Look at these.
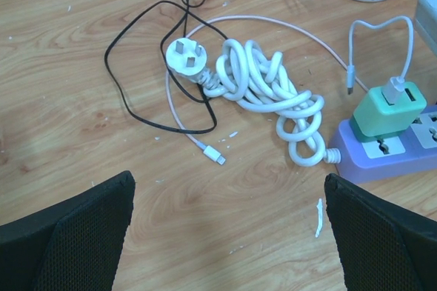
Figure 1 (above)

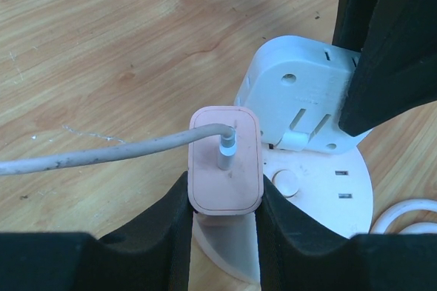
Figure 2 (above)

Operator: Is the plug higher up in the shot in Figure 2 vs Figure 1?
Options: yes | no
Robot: no
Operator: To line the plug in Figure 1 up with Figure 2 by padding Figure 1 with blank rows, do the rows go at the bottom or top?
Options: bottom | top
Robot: top
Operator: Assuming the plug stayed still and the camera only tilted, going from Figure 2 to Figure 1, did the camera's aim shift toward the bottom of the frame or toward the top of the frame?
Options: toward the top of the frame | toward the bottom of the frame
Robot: toward the bottom of the frame
